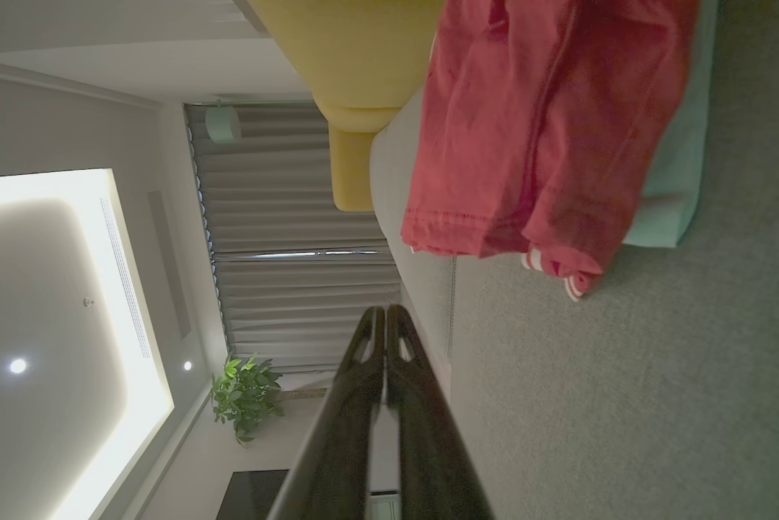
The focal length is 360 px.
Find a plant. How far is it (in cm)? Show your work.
Position in the image: (245, 387)
Edges: (212, 402), (276, 395)
Size in the image = sqrt((276 - 212)^2 + (402 - 395)^2) = 64 px
True size: about 60.6 cm
Depth = focal length * true size / size in the image = 360 * 60.6 / 64 = 340.9 cm
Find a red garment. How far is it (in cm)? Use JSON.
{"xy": [552, 94], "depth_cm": 11.6}
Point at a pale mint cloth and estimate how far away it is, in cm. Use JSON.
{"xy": [665, 214], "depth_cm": 12.0}
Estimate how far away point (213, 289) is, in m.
3.851
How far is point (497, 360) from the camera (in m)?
0.271
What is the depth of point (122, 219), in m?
2.562
